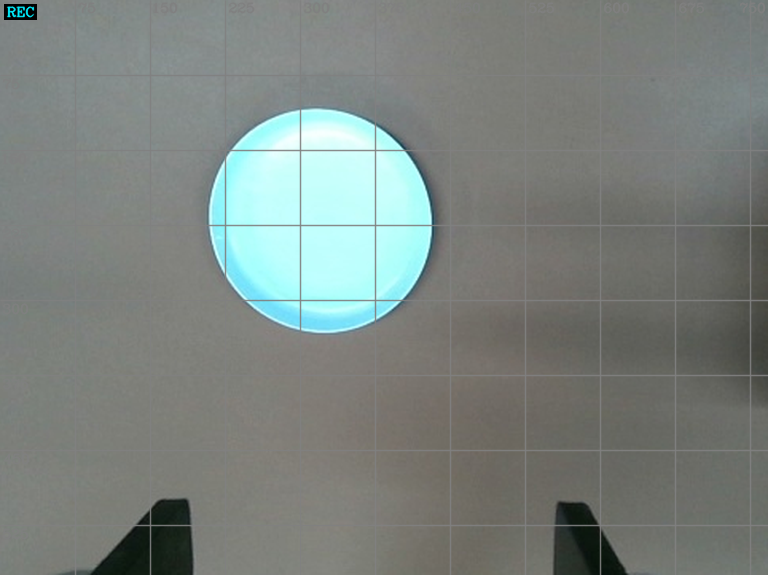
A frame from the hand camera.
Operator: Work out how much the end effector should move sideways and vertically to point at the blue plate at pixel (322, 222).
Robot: left by 0.065 metres; up by 0.099 metres
